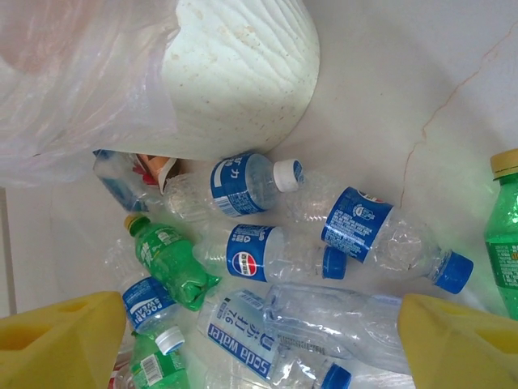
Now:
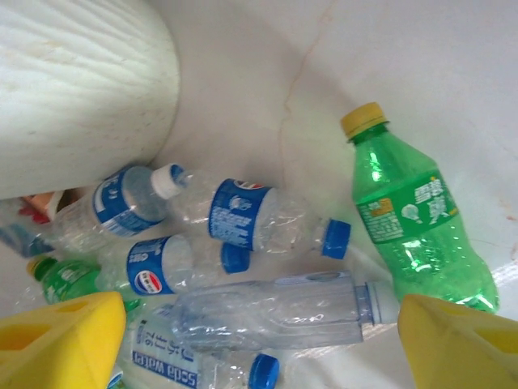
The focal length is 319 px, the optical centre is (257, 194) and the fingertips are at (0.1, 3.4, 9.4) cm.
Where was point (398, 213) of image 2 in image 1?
out of view
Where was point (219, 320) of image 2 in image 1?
[313, 318]
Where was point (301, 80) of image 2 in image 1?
[446, 110]
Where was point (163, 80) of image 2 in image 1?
[306, 81]
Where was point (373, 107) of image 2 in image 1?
out of view
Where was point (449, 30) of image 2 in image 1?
out of view
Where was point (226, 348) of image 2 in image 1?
[313, 347]
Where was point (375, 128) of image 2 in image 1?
out of view
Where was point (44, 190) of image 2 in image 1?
[179, 154]
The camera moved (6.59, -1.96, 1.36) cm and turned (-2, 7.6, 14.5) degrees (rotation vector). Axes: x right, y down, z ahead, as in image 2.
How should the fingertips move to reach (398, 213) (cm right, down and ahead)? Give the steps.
In image 1: out of view, so can't triangulate
Depth by eye ≈ 20.2 cm
Right of the camera = (x - centre x) · depth / focal length = (398 - 257) · 20.2 / 319 = 8.9 cm
Down from the camera = (y - centre y) · depth / focal length = (213 - 194) · 20.2 / 319 = 1.2 cm
Offset = (right, down, depth) - fingertips = (8.9, 1.2, 20.2) - (0.1, 3.4, 9.4) = (8.8, -2.2, 10.8) cm
Between the fingers? no
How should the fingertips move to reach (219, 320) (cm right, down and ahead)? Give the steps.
In image 1: (313, 318)
Lens distortion: small
Corrected for the turn = (313, 318) rotated by (2, -7.6, -14.5) degrees = (297, 291)
Shift in x = 297 - 219 = 78 px
Pixels from centre = 297 - 257 = 40 px
Depth = (focal length · move right - pixels from centre · move ahead) / shift = (319 · 6.59 - 40 · 1.36) / 78 = (2102.21 - 54.4) / 78 = 2047.81 / 78 = 26.3 cm
Right of the camera = (x - centre x) · depth / focal length = (219 - 257) · 26.3 / 319 = -3.1 cm
Down from the camera = (y - centre y) · depth / focal length = (320 - 194) · 26.3 / 319 = 10.4 cm
Offset = (right, down, depth) - fingertips = (-3.1, 10.4, 26.3) - (0.1, 3.4, 9.4) = (-3.2, 7.0, 16.9) cm
Between the fingers? no
